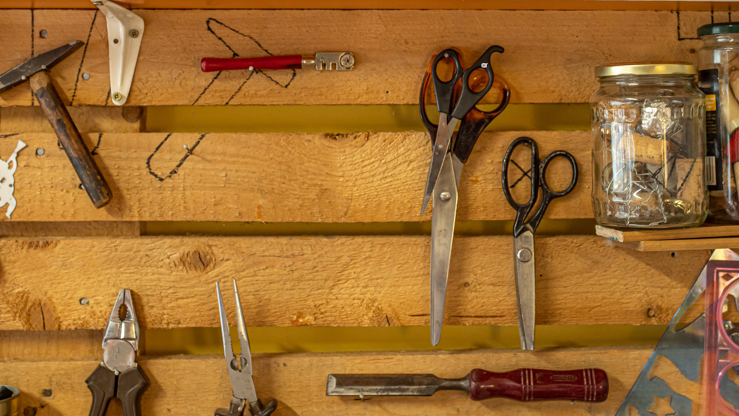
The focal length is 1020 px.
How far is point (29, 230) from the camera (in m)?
0.923
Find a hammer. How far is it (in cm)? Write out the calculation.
Location: (58, 116)
Endpoints: (29, 58), (105, 204)
Span in the image = √((105 − 29)² + (204 − 58)²) = 165 px
Physical span ≈ 14.4 cm
Distance from the camera = focal length × physical span ÷ span in the image = 1020 × 14.4 ÷ 165 = 89.0 cm
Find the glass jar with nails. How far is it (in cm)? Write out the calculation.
Location: (649, 147)
Endpoints: (644, 64), (651, 227)
Span in the image = √((651 − 644)² + (227 − 64)²) = 163 px
Physical span ≈ 13.4 cm
Distance from the camera = focal length × physical span ÷ span in the image = 1020 × 13.4 ÷ 163 = 83.9 cm
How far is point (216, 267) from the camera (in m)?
0.916
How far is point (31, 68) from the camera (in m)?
0.903
